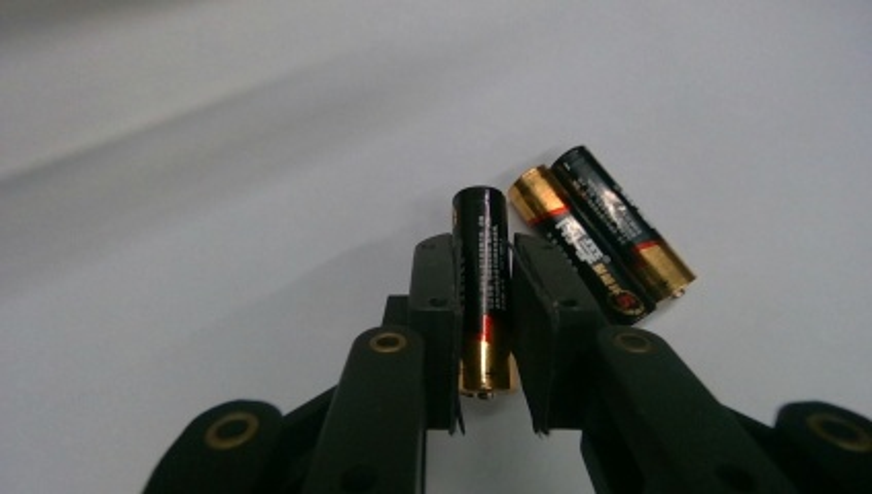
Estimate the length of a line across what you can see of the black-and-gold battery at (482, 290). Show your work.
True size ≈ 4.4 cm
Edges: (478, 187), (487, 397)
Size in pixels = √((487 - 478)² + (397 - 187)²) = 210 px
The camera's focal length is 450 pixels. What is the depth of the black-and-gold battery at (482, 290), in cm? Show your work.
Depth = focal length · true size / size in pixels = 450 · 4.4 / 210 = 9.4 cm
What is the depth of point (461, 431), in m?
0.104
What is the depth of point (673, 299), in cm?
12.7
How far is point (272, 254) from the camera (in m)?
0.120
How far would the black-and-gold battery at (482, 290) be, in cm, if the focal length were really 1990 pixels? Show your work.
Depth = focal length · true size / size in pixels = 1990 · 4.4 / 210 = 41.7 cm
